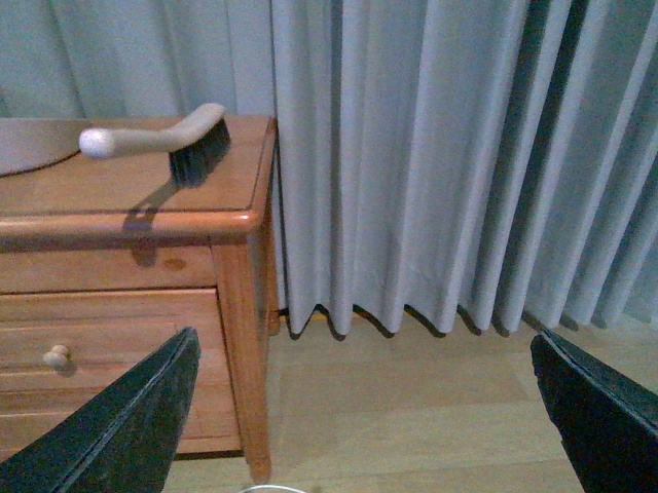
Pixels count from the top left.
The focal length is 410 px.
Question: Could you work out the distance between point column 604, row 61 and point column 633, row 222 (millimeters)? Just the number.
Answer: 385

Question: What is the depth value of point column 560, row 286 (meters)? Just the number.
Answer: 0.918

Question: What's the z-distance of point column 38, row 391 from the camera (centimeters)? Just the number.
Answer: 48.8

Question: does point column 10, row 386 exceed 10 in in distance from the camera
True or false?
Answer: true

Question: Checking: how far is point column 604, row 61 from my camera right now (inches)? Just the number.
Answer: 27.7

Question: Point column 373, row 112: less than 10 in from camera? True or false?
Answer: false

